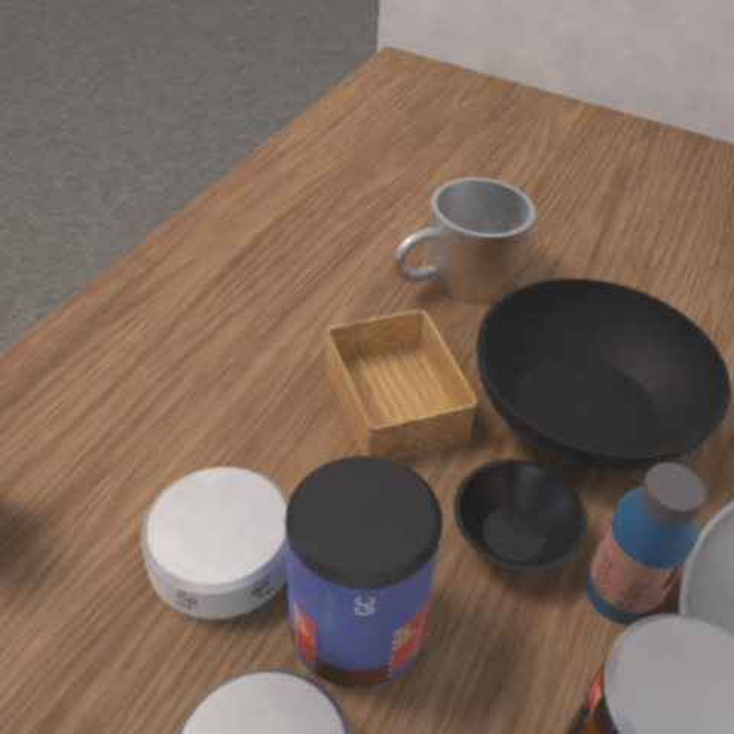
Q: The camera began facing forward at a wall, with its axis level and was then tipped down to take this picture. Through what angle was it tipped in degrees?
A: ~45 deg
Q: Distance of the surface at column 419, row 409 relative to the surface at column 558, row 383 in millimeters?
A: ~108 millimeters
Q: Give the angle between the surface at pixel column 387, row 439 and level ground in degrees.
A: ~90 deg
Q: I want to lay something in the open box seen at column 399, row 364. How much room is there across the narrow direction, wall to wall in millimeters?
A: ~73 millimeters
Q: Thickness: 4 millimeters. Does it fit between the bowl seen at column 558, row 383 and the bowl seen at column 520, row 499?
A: Yes
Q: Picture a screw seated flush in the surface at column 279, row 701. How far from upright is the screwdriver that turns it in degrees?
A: ~0 deg
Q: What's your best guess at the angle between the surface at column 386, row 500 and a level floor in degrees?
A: ~0 deg
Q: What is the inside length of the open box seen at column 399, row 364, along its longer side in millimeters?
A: ~96 millimeters
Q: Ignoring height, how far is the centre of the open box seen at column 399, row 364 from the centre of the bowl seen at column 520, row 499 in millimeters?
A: ~133 millimeters
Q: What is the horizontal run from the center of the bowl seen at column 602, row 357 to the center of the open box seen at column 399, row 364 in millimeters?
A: ~138 millimeters
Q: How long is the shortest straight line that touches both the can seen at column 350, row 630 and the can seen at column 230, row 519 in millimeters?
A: ~11 millimeters
